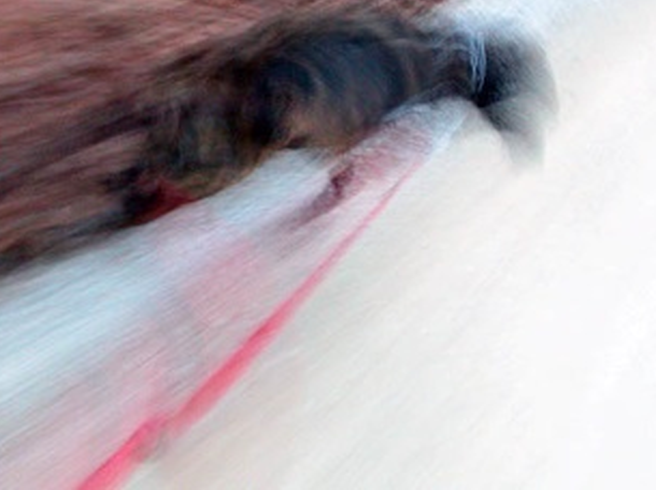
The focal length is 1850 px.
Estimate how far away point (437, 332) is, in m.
2.811
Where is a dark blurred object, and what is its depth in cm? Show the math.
Location: (325, 95)
Opposite edges: (119, 181), (536, 48)
Size in the image = sqrt((536 - 119)**2 + (181 - 48)**2) = 438 px
True size ~ 60.0 cm
Depth = focal length * true size / size in the image = 1850 * 60.0 / 438 = 253.4 cm
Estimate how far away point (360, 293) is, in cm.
272.9
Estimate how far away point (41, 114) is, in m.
2.196
